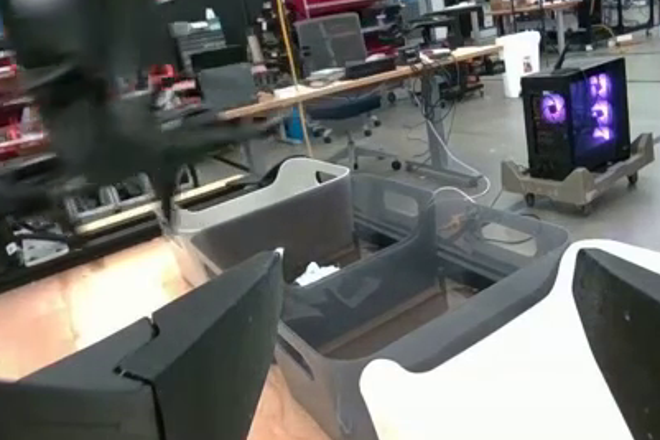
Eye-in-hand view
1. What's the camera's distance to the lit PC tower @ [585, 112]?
Roughly 7.5 ft.
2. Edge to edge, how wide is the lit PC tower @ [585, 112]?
1.6 ft, roughly.
